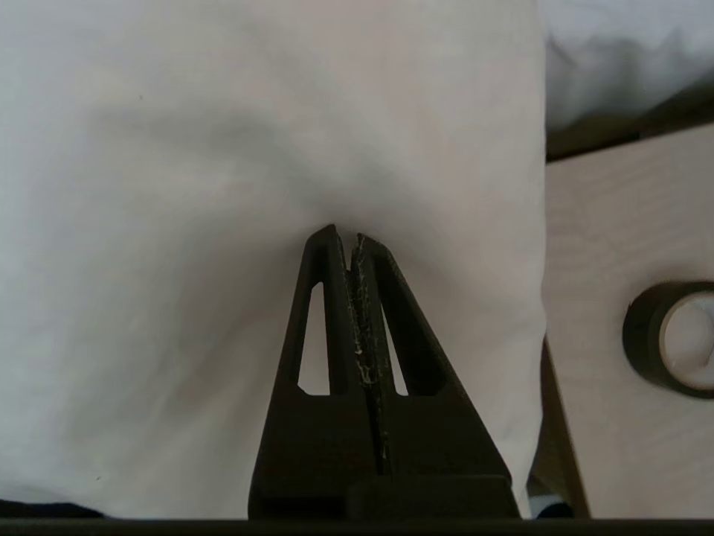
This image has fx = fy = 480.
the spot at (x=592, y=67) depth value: 21.6 cm
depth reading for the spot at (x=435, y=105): 14.3 cm
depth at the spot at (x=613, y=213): 24.9 cm
